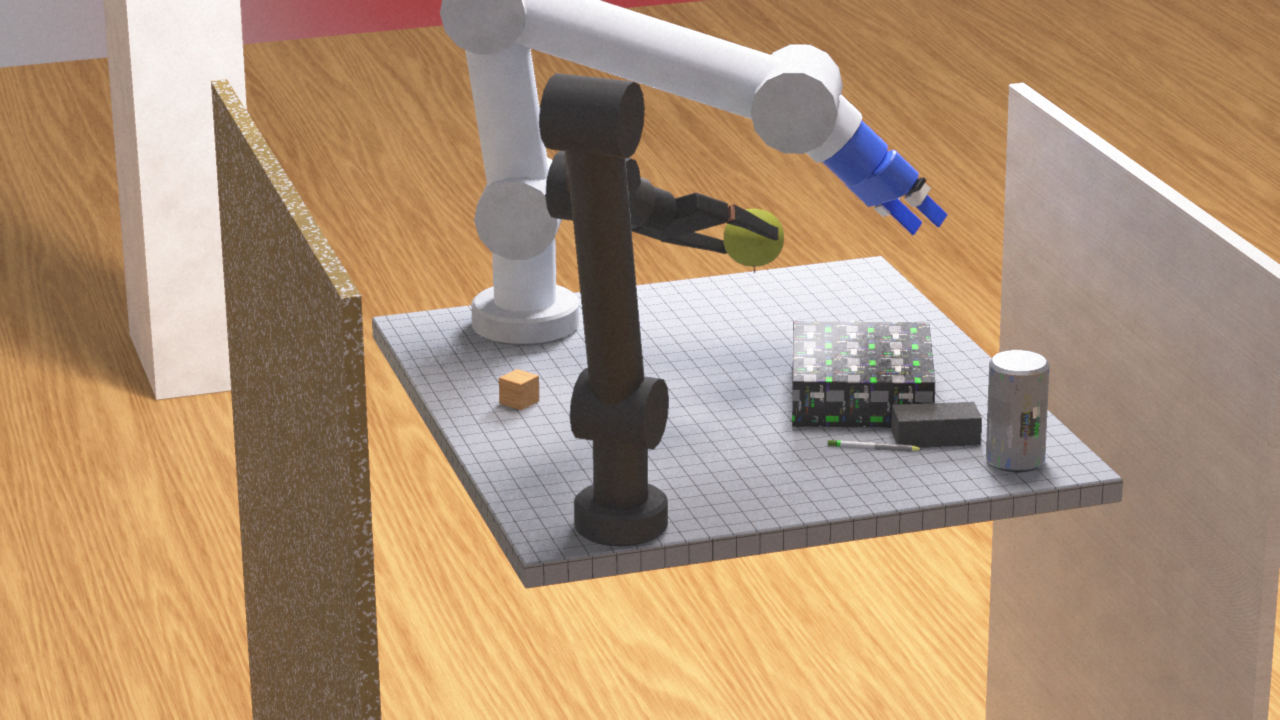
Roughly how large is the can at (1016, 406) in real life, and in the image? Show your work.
Actual span ~ 13.3 cm
Edges: (1014, 471), (1019, 351)
Span in pixels = sqrt((1019 - 1014)**2 + (471 - 351)**2) = 120 px
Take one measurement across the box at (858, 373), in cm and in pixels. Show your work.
Actual span ~ 16.1 cm
Edges: (793, 373), (934, 375)
Span in pixels = sqrt((934 - 793)**2 + (375 - 373)**2) = 141 px
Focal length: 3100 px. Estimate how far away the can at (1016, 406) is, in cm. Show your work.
Distance from the camera = focal length * actual span / span in pixels = 3100 * 13.3 / 120 = 343.6 cm
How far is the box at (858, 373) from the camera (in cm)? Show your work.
Distance from the camera = focal length * actual span / span in pixels = 3100 * 16.1 / 141 = 354.0 cm
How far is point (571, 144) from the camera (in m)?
3.06
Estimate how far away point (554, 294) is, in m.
3.82
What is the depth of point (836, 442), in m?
3.49
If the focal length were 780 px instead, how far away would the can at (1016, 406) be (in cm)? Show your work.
Distance from the camera = focal length * actual span / span in pixels = 780 * 13.3 / 120 = 86.5 cm
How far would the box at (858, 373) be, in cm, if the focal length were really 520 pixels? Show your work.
Distance from the camera = focal length * actual span / span in pixels = 520 * 16.1 / 141 = 59.4 cm
